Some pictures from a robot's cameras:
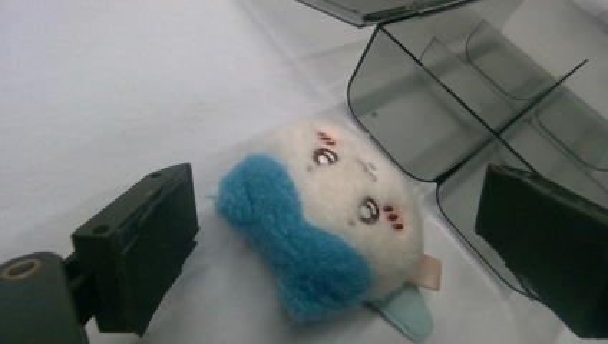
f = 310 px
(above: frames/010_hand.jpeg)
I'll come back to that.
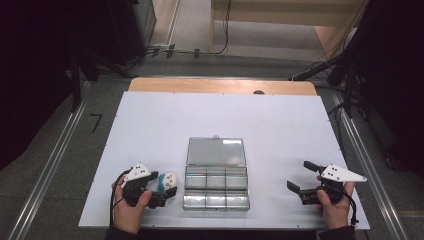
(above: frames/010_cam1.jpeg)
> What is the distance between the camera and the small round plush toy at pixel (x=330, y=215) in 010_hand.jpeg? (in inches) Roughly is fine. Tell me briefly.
It's about 3 inches away.
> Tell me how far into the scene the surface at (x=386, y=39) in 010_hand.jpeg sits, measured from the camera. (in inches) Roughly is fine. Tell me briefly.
Estimated at 5 inches.
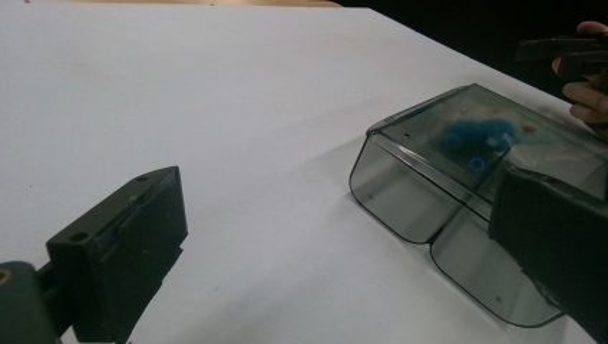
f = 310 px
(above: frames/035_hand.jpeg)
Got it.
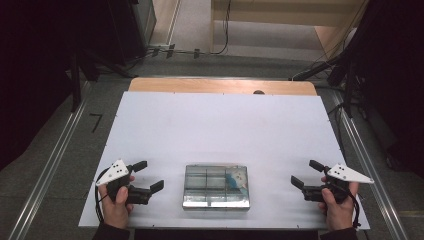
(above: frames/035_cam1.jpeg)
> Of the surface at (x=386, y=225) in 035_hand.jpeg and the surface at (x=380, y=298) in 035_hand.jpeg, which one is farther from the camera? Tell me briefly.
My answer is the surface at (x=386, y=225) in 035_hand.jpeg.
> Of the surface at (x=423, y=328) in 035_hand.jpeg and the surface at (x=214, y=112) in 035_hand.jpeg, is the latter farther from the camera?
yes
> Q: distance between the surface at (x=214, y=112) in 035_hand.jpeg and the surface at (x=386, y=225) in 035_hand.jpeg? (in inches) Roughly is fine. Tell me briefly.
Straight line: 6 inches.
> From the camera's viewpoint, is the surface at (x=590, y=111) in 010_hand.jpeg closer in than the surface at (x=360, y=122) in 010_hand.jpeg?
no
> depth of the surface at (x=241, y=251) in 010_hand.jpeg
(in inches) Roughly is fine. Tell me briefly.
Depth: 4 inches.
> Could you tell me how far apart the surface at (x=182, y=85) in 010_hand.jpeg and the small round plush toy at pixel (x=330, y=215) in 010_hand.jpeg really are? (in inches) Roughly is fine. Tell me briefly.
approx 4 inches
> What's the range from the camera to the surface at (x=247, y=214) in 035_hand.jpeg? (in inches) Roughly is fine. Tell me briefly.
It's 7 inches away.
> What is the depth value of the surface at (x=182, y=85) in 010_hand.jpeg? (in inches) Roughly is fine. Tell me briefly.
5 inches from the camera.
